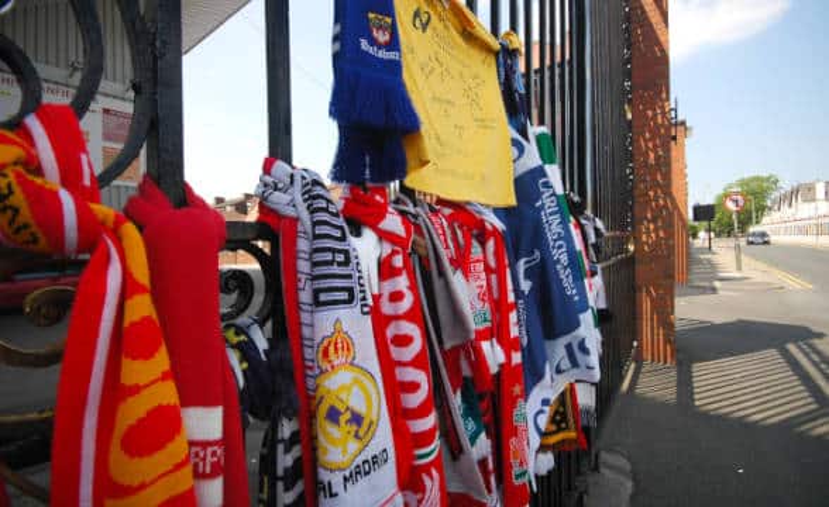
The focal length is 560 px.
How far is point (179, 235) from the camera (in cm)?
64.1
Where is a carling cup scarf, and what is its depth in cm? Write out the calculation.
Pixel: (547, 292)
Endpoints: (527, 142), (550, 464)
Size in pixels = sqrt((550 - 527)^2 + (464 - 142)^2) = 323 px
Actual size ≈ 77.4 cm
Depth = focal length * actual size / size in pixels = 560 * 77.4 / 323 = 134.2 cm
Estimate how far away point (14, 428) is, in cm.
63.4
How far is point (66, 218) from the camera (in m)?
0.569
